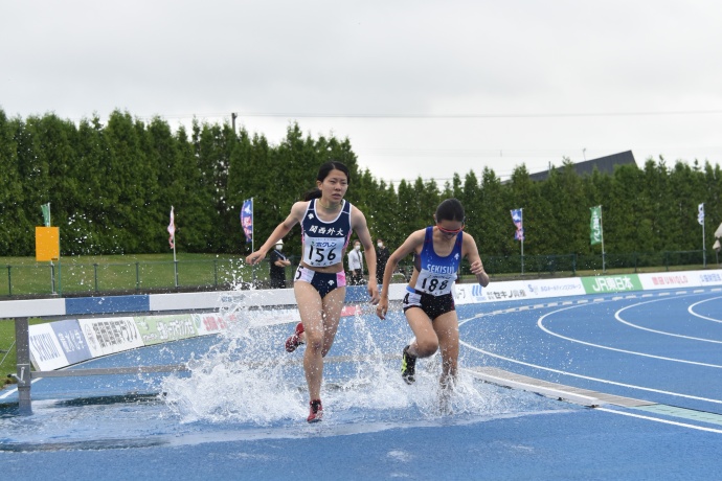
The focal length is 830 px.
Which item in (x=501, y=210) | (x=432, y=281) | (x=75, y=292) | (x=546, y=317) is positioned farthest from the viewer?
(x=501, y=210)

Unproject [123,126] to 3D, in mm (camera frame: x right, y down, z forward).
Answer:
(-14325, -6925, 50469)

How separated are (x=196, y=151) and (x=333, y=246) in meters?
48.9

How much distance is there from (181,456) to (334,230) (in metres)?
2.48

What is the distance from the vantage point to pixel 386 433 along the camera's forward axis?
6871 millimetres

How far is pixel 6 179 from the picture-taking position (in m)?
44.7

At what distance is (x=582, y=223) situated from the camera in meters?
57.8

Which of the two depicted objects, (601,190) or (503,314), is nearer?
(503,314)

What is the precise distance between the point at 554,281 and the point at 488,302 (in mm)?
6882

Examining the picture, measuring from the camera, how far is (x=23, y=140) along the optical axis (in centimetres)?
4684

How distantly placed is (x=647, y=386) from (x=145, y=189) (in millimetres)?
43280

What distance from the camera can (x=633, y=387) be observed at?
9914 mm

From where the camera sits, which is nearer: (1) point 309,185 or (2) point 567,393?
(2) point 567,393

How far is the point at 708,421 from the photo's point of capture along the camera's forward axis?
7320 mm

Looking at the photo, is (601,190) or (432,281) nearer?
(432,281)

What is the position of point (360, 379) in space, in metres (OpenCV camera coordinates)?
(-0.01, 1.67, 10.05)

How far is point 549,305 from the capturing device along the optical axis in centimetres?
2912

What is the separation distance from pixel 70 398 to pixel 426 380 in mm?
4168

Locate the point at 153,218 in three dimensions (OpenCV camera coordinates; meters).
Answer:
(-12.45, -1.35, 50.06)

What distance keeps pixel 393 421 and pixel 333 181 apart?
221 centimetres

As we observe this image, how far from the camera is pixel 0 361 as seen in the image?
540 inches

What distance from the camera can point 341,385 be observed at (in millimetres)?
9461

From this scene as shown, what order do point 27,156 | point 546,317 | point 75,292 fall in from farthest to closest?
point 27,156 → point 75,292 → point 546,317
